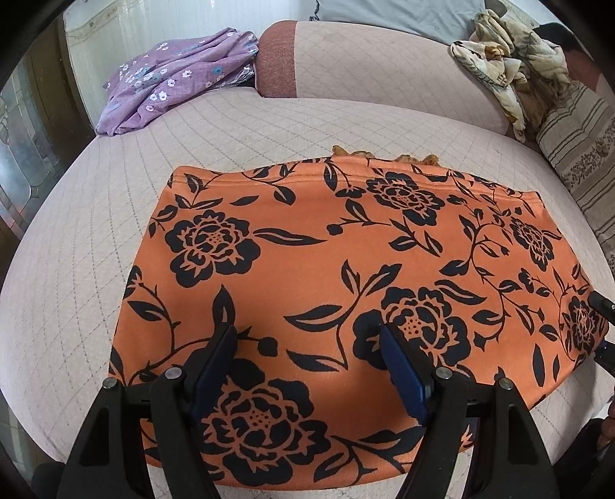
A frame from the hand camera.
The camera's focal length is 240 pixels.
Input: farther from camera: the quilted pink cushion @ (x=269, y=131) than the orange garment @ (x=327, y=276)?
Output: yes
Input: farther from camera: point (x=318, y=215) than the purple flowered garment @ (x=173, y=81)?
Output: no
Input: farther from camera: point (x=190, y=250) than point (x=472, y=207)?
Output: no
Input: farther from camera: point (x=141, y=235) than point (x=136, y=166)?
Output: no
Input: farther from camera: point (x=146, y=427) than point (x=153, y=215)?
Output: no
Input: Could you work out the distance between the orange garment @ (x=327, y=276) and the quilted pink cushion @ (x=269, y=131)?
Output: 10.4 in
Input: How far are point (x=136, y=166) and the purple flowered garment @ (x=173, y=81) from each other?
Output: 10.3 in
Input: If you measured straight from point (x=472, y=207) to point (x=318, y=215) with a ruler, what would you get?
Output: 6.4 in
